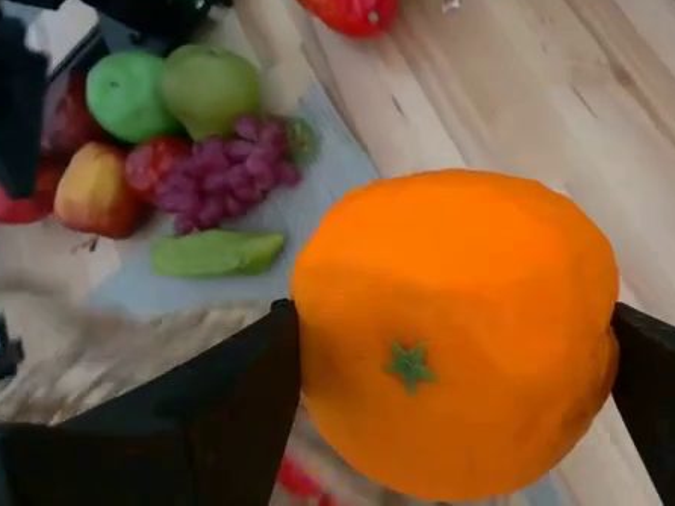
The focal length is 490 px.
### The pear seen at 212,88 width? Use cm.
7.8

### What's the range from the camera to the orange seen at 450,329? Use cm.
8.6

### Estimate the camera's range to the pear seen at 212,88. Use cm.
38.3

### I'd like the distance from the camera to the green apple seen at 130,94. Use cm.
41.2

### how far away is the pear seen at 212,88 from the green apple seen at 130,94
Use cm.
8.6

